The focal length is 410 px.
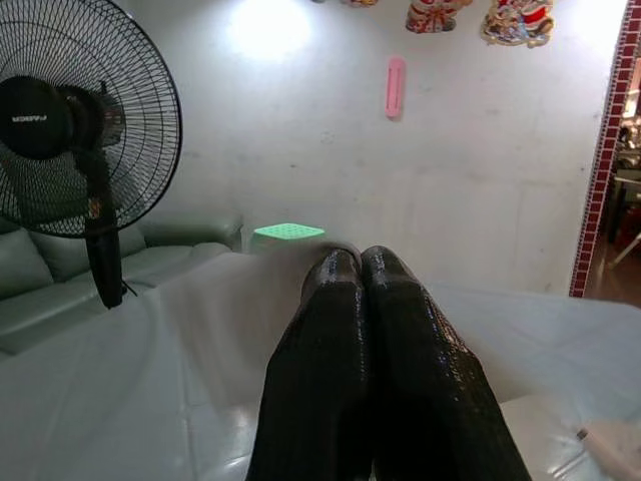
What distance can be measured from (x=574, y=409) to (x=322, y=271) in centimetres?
44.9

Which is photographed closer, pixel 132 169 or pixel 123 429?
pixel 123 429

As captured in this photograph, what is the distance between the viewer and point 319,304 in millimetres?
68

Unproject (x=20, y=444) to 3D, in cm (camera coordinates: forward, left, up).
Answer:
(34.6, 25.2, -17.6)

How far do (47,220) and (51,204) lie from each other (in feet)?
0.128

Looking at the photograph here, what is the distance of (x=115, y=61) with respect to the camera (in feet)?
2.312

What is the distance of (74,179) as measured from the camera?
803 mm

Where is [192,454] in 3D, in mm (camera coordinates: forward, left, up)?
(338, 105, -182)

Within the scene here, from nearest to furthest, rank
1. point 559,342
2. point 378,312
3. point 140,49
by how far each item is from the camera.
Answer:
point 378,312 → point 559,342 → point 140,49

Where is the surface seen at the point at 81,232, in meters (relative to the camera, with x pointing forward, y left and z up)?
(0.826, 0.484, 0.006)

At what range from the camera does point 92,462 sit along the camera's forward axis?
327mm

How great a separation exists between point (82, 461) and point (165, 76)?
1.966 ft

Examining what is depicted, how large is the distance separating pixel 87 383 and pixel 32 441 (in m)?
0.085

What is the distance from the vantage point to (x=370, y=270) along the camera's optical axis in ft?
0.286

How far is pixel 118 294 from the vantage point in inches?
35.08

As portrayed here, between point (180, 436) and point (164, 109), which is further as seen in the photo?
point (164, 109)

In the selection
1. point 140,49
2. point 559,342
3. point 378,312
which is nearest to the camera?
point 378,312

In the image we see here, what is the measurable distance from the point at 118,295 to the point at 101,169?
0.274 meters

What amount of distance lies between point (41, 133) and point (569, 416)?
82.9cm

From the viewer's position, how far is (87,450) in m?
0.340

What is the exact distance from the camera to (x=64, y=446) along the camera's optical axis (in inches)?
13.56

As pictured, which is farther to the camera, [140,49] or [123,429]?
[140,49]

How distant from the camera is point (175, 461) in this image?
330mm
